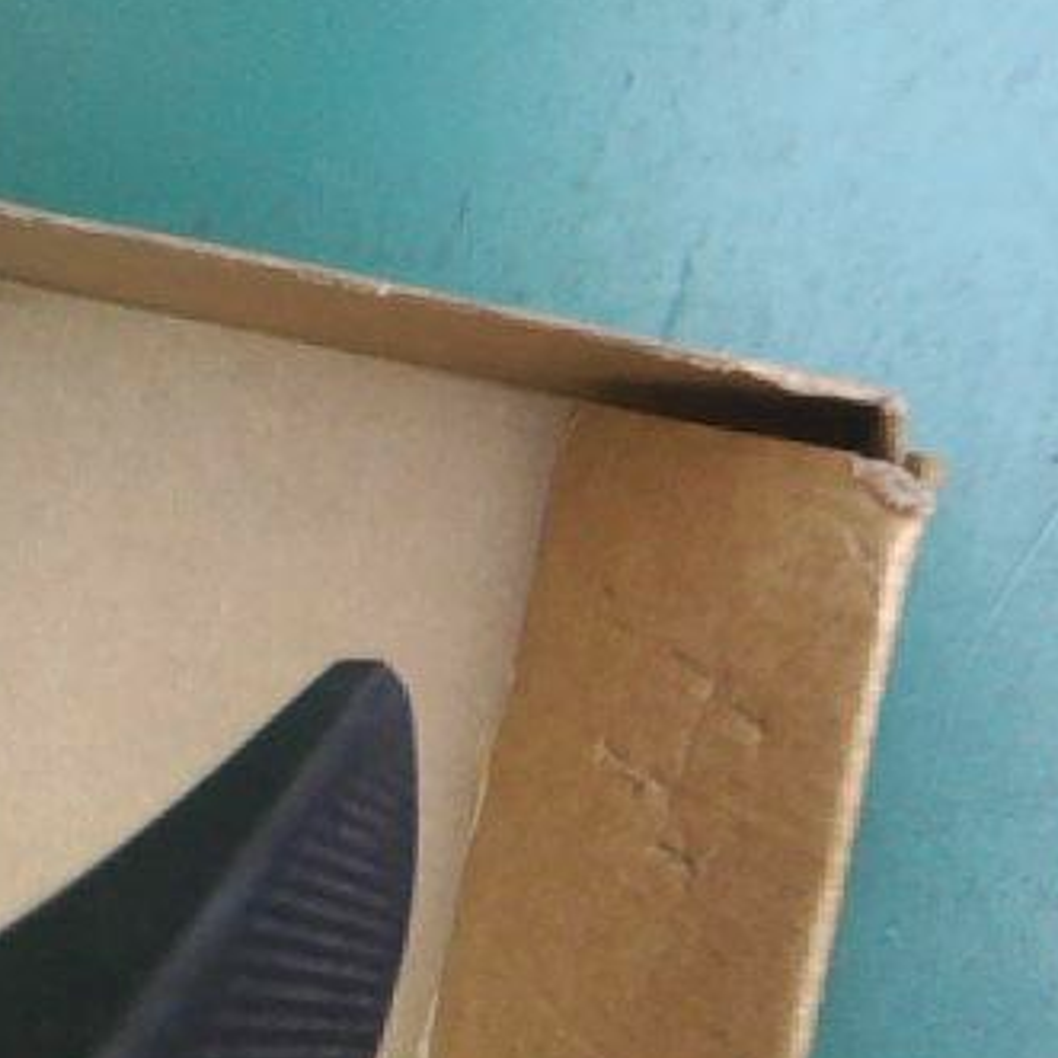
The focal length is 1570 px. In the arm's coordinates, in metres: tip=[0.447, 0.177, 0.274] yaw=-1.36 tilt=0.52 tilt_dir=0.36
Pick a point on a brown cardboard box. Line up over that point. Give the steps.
Brown cardboard box: at (68, 487)
Going straight down, the gripper lands at: (788, 707)
Offset right in the picture ≈ -0.139 m
Offset up in the picture ≈ 0.033 m
Picture right, in the arm's axes = (cos(yaw), sin(yaw)) = (cos(-1.36), sin(-1.36)) = (0.209, -0.978)
Picture up, in the arm's axes = (-sin(yaw), cos(yaw)) = (0.978, 0.209)
Move = offset right · picture right + offset up · picture up = -0.139 · (0.209, -0.978) + 0.033 · (0.978, 0.209) = (0.003, 0.143) m
Goal = tip + move = (0.447, 0.177) + (0.003, 0.143) = (0.450, 0.320) m
Distance to move = √(0.003² + 0.143²) = 0.143 m
Lined up to begin with (within 0.02 m)? 0.143 ≥ 0.02, so no
